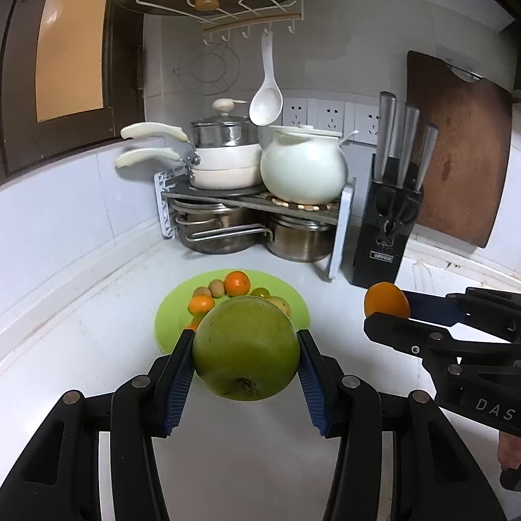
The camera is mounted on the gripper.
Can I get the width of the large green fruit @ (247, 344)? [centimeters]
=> about 4.5 cm
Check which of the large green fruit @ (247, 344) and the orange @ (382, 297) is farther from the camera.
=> the orange
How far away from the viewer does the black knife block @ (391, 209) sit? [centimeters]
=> about 31.1 cm
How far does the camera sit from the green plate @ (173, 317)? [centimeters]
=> about 34.8 cm
